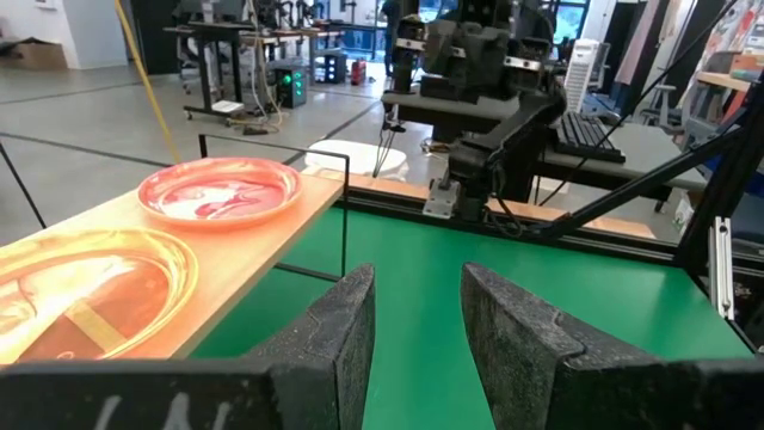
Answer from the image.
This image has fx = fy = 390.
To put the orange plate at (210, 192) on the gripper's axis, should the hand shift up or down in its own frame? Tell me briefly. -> It's down.
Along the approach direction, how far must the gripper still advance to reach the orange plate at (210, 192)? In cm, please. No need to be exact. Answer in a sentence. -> The remaining forward travel before the fingers are even with the orange plate at (210, 192) is 28 cm.
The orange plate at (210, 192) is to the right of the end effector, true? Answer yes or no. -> no
